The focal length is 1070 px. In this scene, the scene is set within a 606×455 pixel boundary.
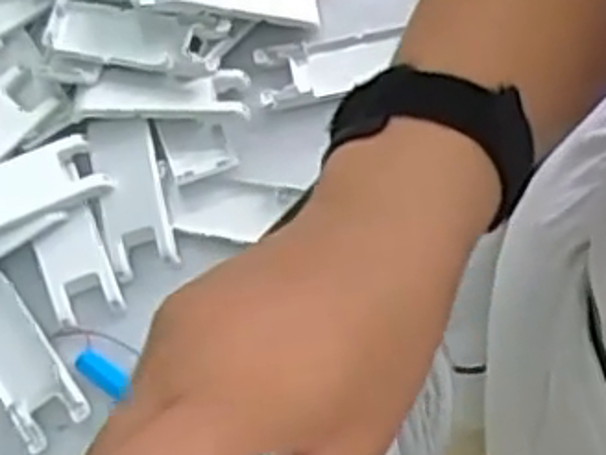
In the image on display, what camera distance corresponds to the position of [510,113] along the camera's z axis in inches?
13.10

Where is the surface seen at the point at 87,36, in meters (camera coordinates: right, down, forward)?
(-0.128, -0.114, 0.640)

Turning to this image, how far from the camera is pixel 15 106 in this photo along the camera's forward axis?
63.8cm

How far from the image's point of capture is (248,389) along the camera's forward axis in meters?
0.27

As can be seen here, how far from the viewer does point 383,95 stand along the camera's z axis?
1.130 feet

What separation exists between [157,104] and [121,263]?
0.316 ft

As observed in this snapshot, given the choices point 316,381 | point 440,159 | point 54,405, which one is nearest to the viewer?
point 316,381

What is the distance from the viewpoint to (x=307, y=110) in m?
0.66

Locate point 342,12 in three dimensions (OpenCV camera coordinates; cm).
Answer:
(2.5, -13.6, 67.4)

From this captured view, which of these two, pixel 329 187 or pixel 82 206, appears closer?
pixel 329 187

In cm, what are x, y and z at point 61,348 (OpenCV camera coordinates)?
(-13.6, 6.8, 60.6)

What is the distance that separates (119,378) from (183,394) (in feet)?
1.12

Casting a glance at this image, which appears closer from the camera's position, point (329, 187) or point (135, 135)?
point (329, 187)

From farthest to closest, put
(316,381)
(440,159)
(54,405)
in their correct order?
(54,405)
(440,159)
(316,381)

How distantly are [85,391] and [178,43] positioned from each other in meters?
0.21

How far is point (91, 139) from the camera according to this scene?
63.5cm

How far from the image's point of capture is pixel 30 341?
1.990ft

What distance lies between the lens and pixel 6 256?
0.61 metres

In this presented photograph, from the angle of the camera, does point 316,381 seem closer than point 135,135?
Yes

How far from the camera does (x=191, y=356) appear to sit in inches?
11.13

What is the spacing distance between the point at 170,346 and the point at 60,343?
337 millimetres

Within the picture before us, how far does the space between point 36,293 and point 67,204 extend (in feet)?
0.18

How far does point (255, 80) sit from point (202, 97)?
0.135ft
